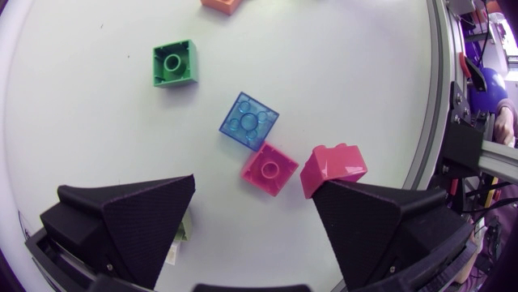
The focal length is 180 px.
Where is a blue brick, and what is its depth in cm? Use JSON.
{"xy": [251, 118], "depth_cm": 12.7}
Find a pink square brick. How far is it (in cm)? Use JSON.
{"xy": [269, 169], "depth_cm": 13.3}
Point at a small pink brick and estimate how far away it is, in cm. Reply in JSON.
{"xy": [335, 163], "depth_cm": 9.1}
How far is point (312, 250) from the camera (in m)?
0.169
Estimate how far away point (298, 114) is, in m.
0.149
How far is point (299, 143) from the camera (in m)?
0.152
